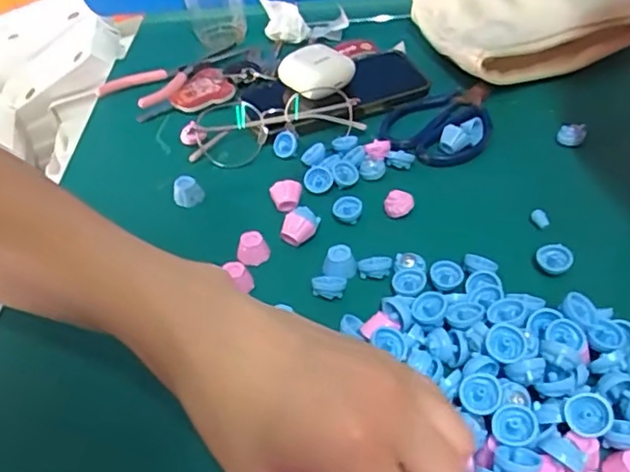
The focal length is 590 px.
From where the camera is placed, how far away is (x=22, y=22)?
0.875 meters

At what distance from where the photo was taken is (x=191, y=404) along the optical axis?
20.9 centimetres

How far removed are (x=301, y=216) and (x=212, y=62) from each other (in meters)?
0.242

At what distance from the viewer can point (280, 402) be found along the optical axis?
18.6 centimetres

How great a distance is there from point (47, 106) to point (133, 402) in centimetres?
57.7

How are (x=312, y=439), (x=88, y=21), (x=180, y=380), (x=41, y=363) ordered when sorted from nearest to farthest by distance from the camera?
(x=312, y=439)
(x=180, y=380)
(x=41, y=363)
(x=88, y=21)

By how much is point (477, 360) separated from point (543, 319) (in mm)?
48

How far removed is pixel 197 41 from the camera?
0.607m

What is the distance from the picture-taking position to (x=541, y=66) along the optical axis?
1.599 feet

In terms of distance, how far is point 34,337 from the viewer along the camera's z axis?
326mm

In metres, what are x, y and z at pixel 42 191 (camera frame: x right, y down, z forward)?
(-0.127, -0.020, 0.286)

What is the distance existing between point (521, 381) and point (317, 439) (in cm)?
12.5

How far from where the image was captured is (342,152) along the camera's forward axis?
0.431 meters

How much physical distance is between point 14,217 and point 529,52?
0.383 m

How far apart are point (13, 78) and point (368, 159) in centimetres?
65.5

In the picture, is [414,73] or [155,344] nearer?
[155,344]

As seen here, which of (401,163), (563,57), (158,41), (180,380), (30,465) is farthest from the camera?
(158,41)

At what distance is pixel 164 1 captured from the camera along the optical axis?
0.634m

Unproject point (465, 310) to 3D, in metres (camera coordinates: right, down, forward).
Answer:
(0.078, 0.039, 0.302)

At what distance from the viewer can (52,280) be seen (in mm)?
262

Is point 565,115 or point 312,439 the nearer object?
point 312,439

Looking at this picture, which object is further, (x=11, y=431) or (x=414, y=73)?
(x=414, y=73)

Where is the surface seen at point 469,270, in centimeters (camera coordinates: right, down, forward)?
(8.9, 2.0, 33.8)
